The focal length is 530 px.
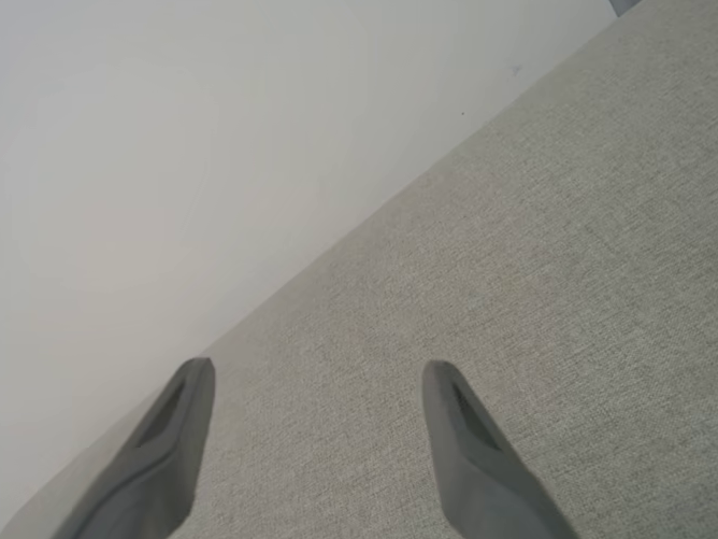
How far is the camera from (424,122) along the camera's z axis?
0.566m

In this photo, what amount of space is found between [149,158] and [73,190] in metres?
0.096

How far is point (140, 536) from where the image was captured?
7.1 centimetres

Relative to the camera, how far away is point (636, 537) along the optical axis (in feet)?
0.524

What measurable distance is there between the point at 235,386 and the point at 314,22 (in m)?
0.349

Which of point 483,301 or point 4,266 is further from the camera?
point 4,266

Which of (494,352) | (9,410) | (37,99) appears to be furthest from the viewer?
(9,410)

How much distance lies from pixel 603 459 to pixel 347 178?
0.451 m

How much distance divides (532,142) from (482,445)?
0.914 feet

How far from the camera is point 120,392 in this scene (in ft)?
2.314

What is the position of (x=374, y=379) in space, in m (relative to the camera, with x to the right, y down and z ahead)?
(0.008, 0.057, 0.276)

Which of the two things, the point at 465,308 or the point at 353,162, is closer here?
the point at 465,308

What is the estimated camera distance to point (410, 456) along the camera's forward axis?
230mm

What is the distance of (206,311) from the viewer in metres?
0.657

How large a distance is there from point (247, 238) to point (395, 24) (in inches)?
10.79

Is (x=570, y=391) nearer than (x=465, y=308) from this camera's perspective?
Yes

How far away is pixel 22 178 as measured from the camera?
543 mm

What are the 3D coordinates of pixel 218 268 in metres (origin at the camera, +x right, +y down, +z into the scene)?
(-0.169, -0.001, 0.628)

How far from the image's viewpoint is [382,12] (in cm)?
50.9

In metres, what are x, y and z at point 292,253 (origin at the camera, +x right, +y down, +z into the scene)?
(-0.079, -0.019, 0.628)

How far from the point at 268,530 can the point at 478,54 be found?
47.0 centimetres

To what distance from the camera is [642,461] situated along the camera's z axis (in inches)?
6.75

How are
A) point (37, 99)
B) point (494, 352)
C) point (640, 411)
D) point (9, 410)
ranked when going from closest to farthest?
point (640, 411), point (494, 352), point (37, 99), point (9, 410)
